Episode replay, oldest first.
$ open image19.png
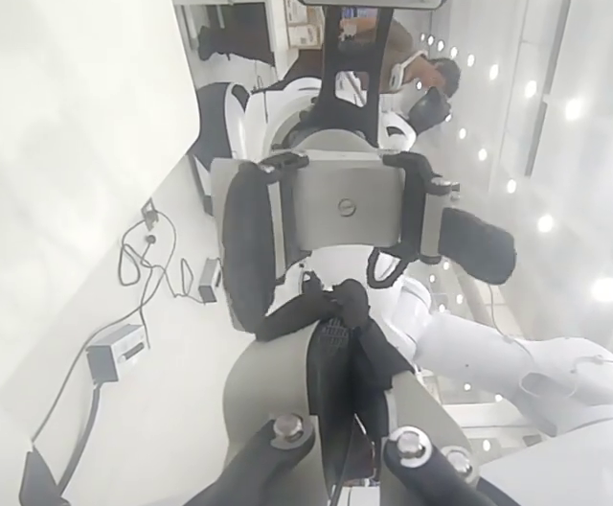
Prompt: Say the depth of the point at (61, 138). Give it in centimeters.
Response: 40.1 centimeters.

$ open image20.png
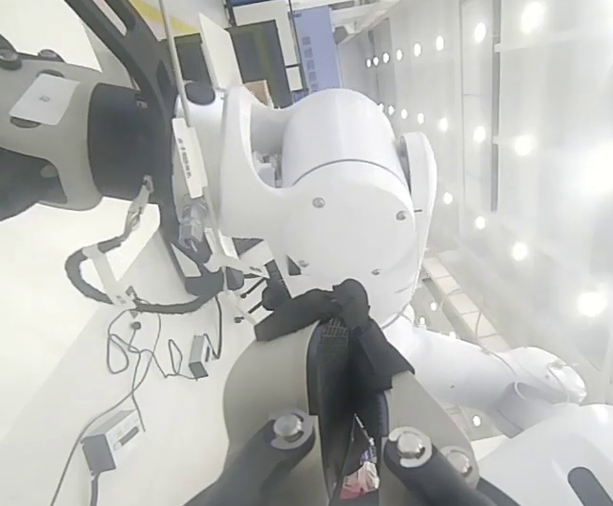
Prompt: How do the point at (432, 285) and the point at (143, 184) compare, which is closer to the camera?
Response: The point at (143, 184).

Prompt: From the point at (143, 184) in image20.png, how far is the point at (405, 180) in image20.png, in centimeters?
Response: 14.0 centimeters.

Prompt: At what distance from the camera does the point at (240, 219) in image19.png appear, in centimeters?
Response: 16.3 centimeters.

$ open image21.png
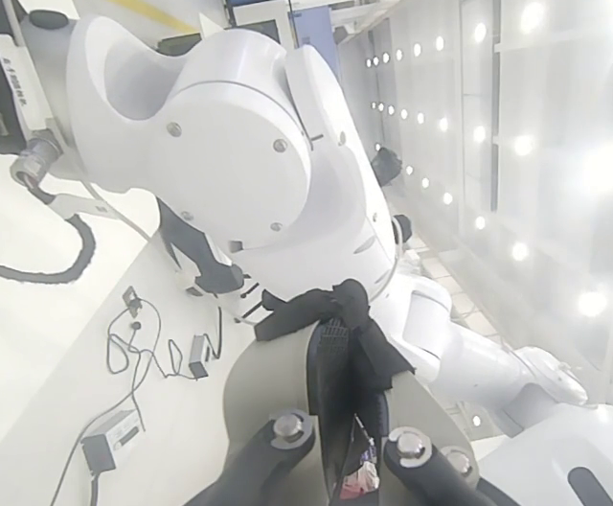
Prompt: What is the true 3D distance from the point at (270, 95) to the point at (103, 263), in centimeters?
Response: 44.5 centimeters.

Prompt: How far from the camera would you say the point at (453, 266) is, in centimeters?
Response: 655.2 centimeters.

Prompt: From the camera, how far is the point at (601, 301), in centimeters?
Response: 441.8 centimeters.

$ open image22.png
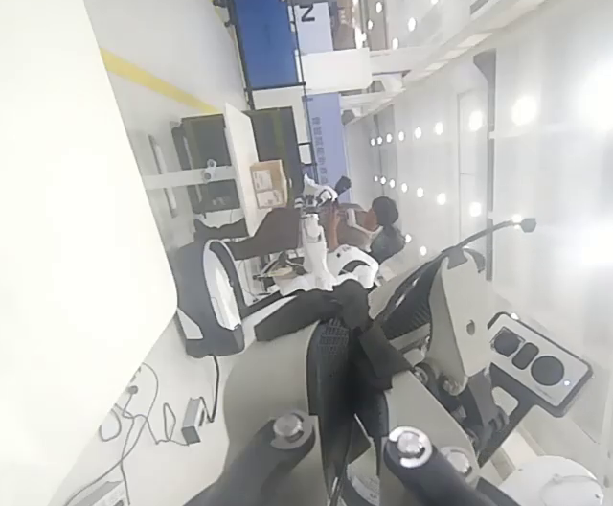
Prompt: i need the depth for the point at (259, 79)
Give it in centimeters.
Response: 636.2 centimeters.

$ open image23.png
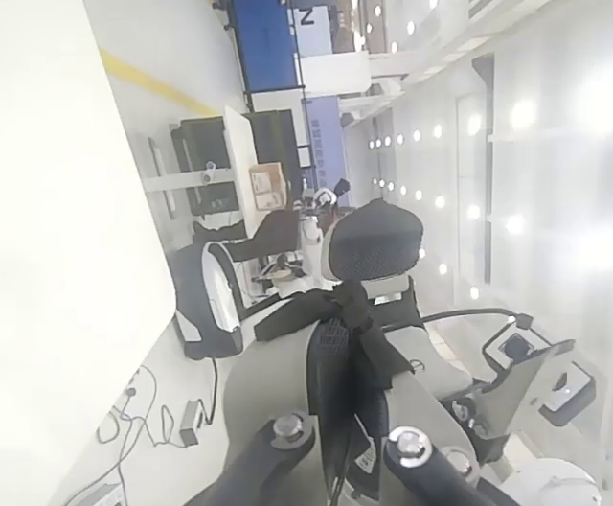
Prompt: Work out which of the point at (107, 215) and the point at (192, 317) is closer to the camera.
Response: The point at (107, 215).

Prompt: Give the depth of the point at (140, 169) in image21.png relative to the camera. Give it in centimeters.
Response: 22.6 centimeters.

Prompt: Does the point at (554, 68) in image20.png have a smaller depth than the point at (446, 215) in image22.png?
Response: Yes.

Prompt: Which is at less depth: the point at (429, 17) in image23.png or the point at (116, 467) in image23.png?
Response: The point at (116, 467) in image23.png.

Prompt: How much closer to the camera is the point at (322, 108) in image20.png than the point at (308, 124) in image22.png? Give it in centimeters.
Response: 620.0 centimeters.

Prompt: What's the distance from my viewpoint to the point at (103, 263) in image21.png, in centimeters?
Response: 58.3 centimeters.

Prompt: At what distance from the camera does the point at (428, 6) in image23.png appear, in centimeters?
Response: 676.8 centimeters.

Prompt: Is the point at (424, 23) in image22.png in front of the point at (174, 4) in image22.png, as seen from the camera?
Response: No.

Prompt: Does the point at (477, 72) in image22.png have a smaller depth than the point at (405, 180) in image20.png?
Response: No.

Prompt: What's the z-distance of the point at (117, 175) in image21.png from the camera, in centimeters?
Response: 23.2 centimeters.

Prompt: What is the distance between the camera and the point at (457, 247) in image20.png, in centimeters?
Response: 662.8 centimeters.

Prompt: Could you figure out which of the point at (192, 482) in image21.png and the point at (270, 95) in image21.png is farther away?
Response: The point at (192, 482) in image21.png.

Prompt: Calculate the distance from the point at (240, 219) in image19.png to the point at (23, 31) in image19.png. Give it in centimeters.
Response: 31.1 centimeters.

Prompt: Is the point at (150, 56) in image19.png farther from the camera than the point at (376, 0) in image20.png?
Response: No.

